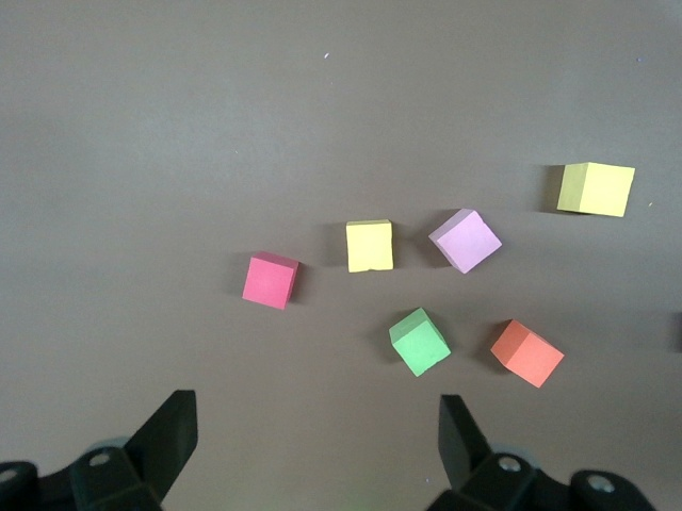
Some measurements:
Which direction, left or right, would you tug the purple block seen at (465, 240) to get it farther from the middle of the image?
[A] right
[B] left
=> A
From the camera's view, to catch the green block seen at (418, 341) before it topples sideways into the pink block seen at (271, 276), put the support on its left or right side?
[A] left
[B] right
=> A
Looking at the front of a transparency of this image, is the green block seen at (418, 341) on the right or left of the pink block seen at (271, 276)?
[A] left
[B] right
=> B
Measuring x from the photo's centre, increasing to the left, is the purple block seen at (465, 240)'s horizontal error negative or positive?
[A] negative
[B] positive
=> A
